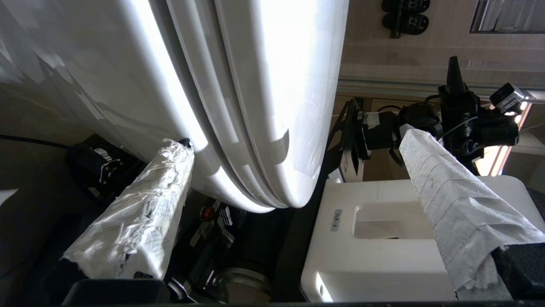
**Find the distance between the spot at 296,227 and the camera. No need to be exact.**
Depth: 15 inches.

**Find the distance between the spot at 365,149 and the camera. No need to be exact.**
Depth: 25 inches.

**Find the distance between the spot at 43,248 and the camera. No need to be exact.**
Depth: 18 inches.

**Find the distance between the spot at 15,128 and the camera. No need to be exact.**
Depth: 17 inches.

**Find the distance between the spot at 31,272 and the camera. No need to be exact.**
Depth: 18 inches.

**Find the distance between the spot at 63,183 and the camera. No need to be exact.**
Depth: 19 inches.

